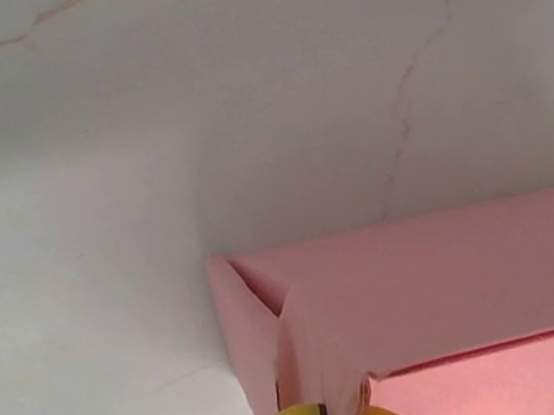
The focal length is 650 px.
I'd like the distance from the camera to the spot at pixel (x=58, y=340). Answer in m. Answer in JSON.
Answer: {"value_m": 0.195}
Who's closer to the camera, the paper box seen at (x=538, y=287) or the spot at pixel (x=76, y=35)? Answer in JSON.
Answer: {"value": "paper box seen at (x=538, y=287)"}
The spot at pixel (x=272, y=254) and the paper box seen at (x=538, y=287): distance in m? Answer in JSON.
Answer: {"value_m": 0.094}
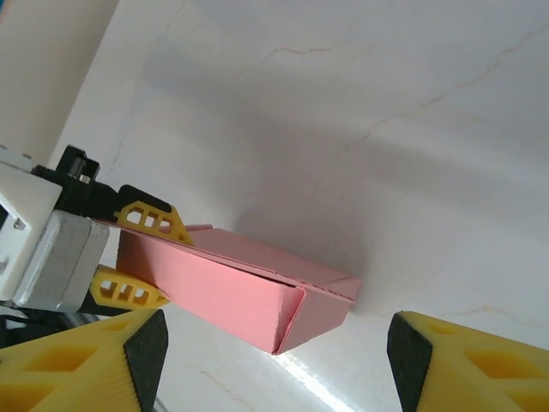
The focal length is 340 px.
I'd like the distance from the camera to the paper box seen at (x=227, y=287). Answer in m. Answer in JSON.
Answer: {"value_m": 0.198}
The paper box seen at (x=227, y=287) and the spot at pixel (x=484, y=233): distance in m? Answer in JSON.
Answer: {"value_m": 0.186}
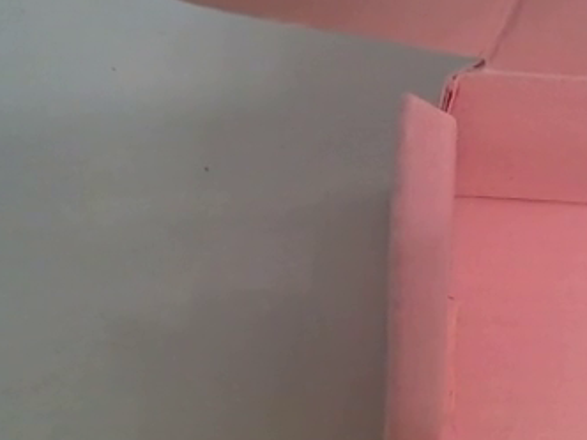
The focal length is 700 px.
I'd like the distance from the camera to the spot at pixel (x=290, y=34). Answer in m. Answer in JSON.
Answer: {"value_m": 0.116}
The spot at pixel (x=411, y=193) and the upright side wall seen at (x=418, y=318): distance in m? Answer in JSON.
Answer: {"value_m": 0.014}
